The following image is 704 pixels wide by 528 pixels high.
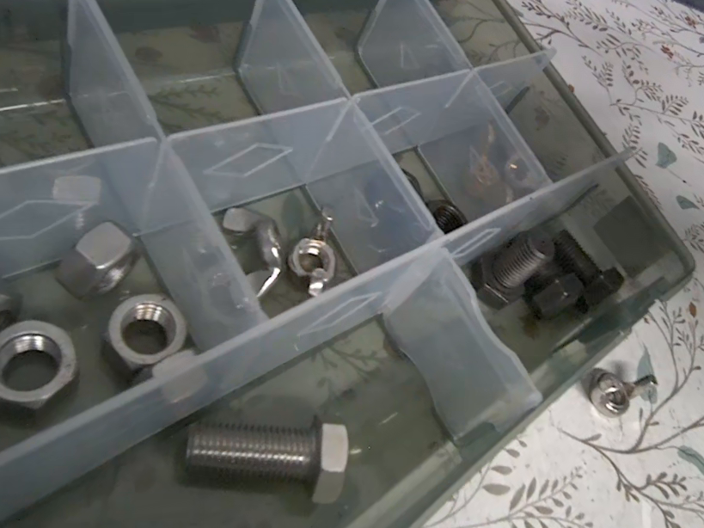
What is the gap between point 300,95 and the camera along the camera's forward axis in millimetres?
241

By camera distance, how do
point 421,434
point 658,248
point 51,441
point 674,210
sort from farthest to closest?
point 674,210, point 658,248, point 421,434, point 51,441

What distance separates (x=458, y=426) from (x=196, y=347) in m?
0.10

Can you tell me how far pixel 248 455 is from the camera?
18.6 cm

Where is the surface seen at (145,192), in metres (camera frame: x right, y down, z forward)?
(-0.065, -0.022, 0.192)

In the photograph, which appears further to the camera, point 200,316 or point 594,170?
point 594,170

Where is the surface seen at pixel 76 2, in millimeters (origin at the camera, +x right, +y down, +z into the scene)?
(-88, -80, 194)

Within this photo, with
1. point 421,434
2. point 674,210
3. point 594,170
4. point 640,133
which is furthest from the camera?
point 640,133

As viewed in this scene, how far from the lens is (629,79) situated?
0.44m

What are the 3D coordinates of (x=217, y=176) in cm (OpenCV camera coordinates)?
(-4.7, -3.0, 21.3)

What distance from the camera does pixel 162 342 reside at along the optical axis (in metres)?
0.21

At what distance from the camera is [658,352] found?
1.010ft

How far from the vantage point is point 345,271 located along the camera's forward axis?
9.90 inches

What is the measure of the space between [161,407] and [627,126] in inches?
14.63

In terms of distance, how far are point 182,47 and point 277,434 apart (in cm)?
15.4

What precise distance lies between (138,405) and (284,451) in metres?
0.06

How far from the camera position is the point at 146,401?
0.15 m

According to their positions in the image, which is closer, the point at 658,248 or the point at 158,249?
the point at 158,249

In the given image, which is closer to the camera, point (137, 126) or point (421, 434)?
point (137, 126)

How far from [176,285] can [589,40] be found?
0.38 meters

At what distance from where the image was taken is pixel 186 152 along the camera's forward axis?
0.19m

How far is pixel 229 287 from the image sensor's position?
170 millimetres

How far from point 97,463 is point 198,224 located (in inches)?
2.81
